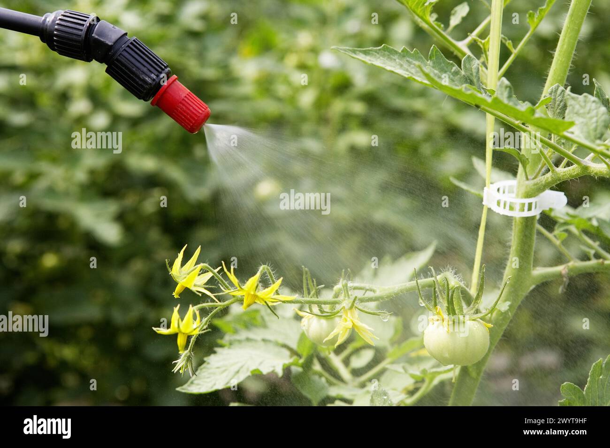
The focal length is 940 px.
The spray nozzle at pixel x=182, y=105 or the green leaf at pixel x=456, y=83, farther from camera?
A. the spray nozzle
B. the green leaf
A
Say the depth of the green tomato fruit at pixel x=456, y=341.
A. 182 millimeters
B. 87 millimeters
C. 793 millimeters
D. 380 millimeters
D
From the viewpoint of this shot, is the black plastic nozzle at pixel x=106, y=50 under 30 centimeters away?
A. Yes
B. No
B
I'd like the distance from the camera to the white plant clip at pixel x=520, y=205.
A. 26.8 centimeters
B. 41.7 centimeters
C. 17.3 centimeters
B
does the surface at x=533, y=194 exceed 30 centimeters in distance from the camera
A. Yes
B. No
A
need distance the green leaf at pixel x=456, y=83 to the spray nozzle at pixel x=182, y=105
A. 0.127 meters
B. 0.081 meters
A
